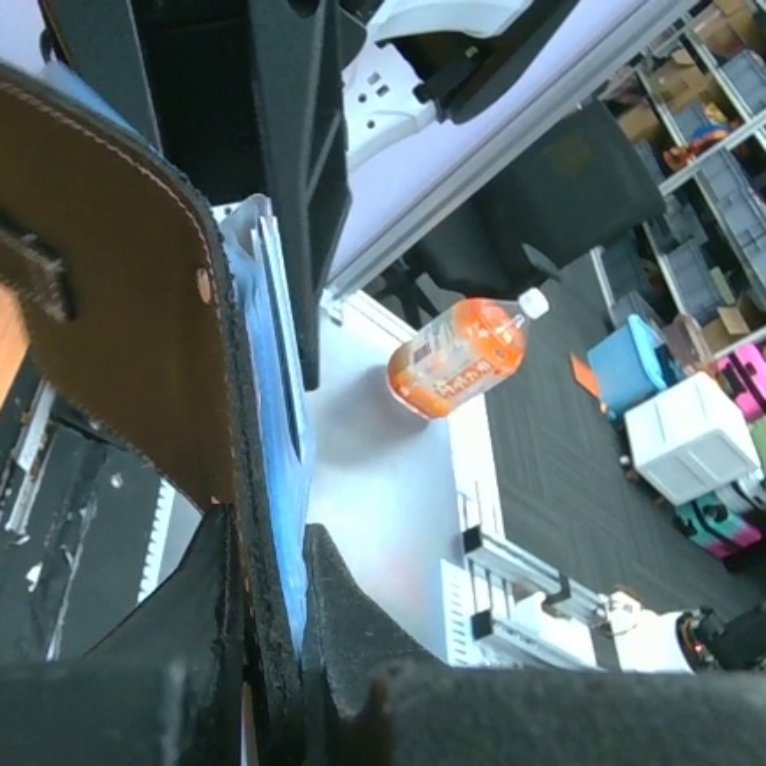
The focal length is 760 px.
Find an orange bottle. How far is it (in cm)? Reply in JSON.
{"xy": [462, 353], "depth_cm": 88.0}
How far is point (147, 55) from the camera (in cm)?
18.3
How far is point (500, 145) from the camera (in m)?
0.809
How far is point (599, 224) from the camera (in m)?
2.383
